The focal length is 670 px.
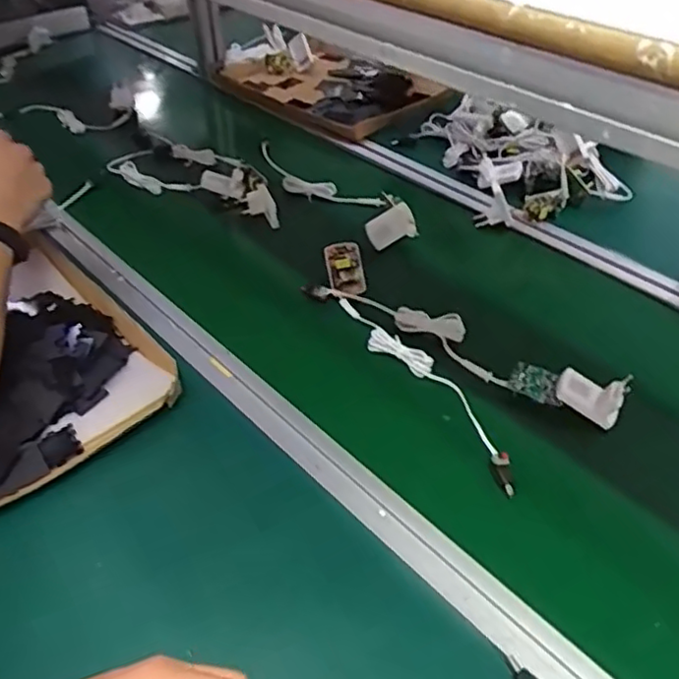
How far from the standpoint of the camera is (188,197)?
0.971 metres

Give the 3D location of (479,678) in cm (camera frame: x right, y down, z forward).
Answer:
(9.5, 23.0, 45.6)

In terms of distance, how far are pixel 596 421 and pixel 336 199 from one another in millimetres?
499

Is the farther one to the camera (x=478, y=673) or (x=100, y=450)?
(x=100, y=450)

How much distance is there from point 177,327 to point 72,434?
0.183m

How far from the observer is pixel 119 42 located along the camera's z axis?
1589mm

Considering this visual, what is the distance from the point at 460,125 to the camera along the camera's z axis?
1.036 meters

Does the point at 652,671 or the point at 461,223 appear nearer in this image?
the point at 652,671

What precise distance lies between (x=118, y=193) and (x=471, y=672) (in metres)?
0.796

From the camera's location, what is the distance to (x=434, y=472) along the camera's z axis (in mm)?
606

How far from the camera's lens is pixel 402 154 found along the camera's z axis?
3.427 ft

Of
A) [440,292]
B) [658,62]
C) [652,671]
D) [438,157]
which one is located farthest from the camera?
[438,157]

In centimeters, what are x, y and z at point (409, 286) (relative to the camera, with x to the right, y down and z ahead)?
(8.5, -6.3, 80.4)

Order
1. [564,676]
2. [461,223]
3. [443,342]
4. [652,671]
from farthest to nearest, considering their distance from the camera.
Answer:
[461,223], [443,342], [652,671], [564,676]

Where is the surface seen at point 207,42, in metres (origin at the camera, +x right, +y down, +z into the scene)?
(-0.240, -0.539, 1.218)

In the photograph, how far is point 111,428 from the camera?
62.3 cm

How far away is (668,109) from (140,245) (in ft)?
2.870

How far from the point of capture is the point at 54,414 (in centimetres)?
62.9

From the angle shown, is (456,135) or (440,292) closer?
(440,292)

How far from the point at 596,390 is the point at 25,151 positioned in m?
0.661

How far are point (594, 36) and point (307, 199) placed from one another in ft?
2.333

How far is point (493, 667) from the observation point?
0.457m

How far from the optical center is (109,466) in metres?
0.598
